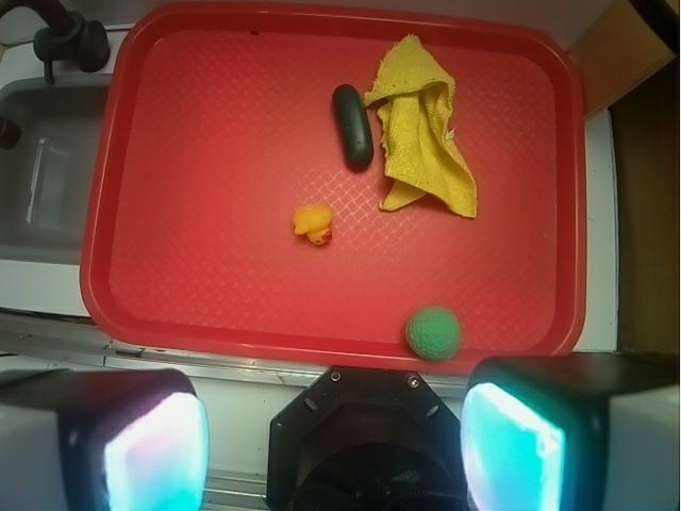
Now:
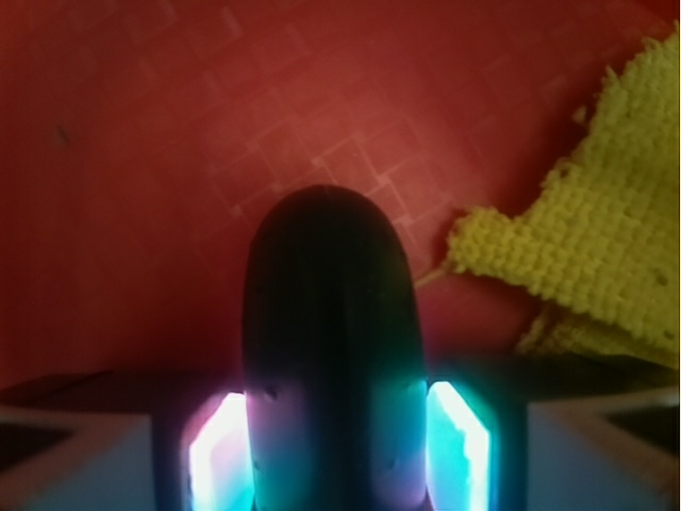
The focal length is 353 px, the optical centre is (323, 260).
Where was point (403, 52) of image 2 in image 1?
[333, 67]
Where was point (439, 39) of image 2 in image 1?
[340, 63]
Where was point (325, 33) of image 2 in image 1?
[316, 67]
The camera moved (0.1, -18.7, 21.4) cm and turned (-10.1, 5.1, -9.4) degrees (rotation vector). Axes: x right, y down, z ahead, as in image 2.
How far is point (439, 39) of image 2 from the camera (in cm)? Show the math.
Match in image 1: (340, 63)
Lens distortion: too large to triangulate
Estimated depth ≈ 6.6 cm
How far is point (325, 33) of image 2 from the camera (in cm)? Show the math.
Match in image 1: (316, 67)
Lens distortion: too large to triangulate
Estimated depth ≈ 6.4 cm
